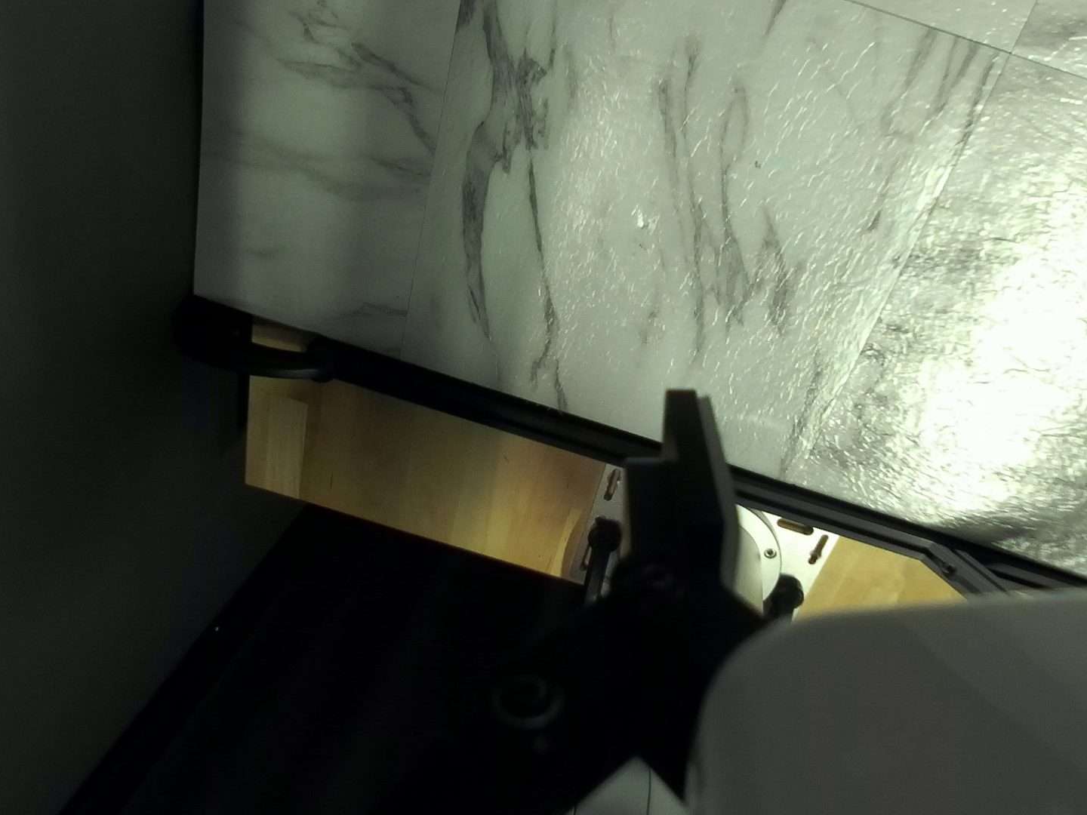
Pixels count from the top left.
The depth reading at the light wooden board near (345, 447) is 0.661 m.
